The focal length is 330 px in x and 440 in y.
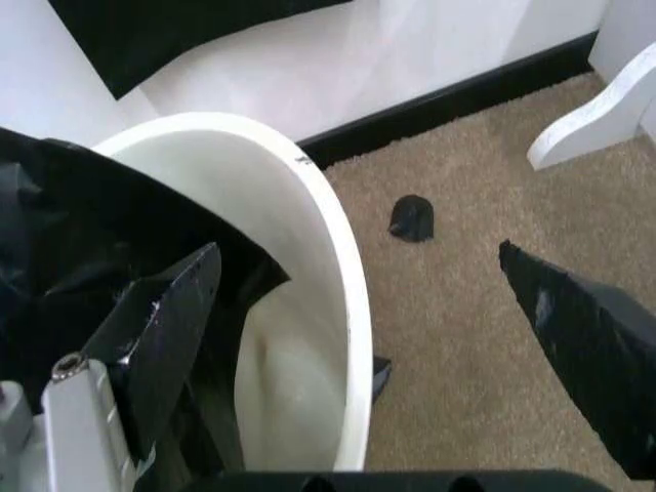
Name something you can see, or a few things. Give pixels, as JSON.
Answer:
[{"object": "bag", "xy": [91, 224]}]

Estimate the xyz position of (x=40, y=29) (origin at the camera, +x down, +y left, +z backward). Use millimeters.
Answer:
(-170, 294, -342)

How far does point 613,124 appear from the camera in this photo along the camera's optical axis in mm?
445

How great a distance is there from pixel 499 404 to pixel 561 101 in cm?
38.2

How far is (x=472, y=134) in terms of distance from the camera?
0.516m

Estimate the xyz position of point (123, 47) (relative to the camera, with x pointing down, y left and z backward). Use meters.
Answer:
(-0.152, 0.203, -0.333)

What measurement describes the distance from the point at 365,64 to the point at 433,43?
0.095 metres

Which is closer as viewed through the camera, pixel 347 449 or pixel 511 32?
pixel 347 449

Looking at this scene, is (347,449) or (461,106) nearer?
(347,449)

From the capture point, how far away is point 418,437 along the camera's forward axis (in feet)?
1.174

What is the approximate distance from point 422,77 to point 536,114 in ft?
0.634

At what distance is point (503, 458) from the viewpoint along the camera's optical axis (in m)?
0.335

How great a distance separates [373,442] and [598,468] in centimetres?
21.6

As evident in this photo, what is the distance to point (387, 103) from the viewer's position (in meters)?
0.494

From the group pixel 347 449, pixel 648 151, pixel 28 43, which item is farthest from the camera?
pixel 648 151

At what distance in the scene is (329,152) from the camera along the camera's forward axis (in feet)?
1.714

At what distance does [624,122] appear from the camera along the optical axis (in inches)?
17.50

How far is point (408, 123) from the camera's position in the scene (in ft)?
1.712
